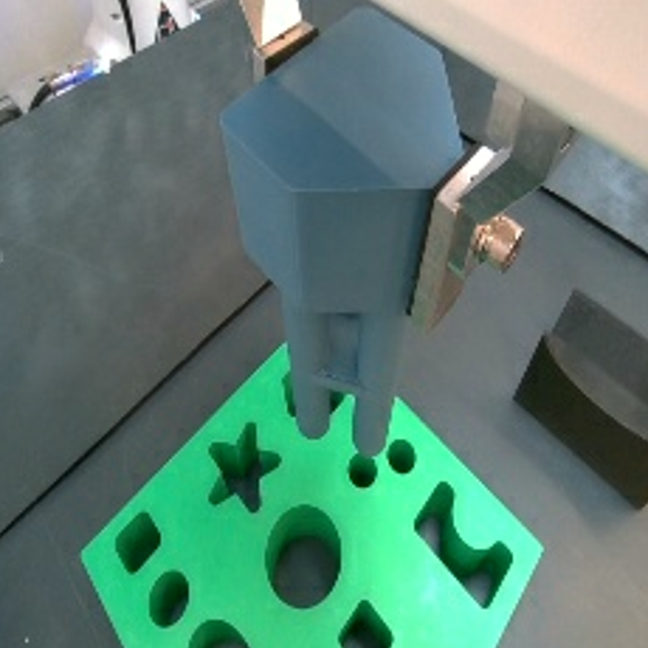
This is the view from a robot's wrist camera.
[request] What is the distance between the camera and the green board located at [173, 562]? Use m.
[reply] In camera coordinates, the green board located at [173, 562] has a depth of 0.299 metres.
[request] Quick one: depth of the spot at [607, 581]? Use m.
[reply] The z-distance from the camera to the spot at [607, 581] is 0.335 metres.
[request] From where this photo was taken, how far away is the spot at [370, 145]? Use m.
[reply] The camera's distance to the spot at [370, 145] comes out to 0.123 metres.
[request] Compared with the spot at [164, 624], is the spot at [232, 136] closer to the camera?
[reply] yep
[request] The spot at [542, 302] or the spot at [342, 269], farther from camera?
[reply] Comparing the spot at [342, 269] and the spot at [542, 302], the more distant object is the spot at [542, 302].
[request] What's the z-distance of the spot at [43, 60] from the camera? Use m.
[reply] The spot at [43, 60] is at a depth of 0.725 metres.
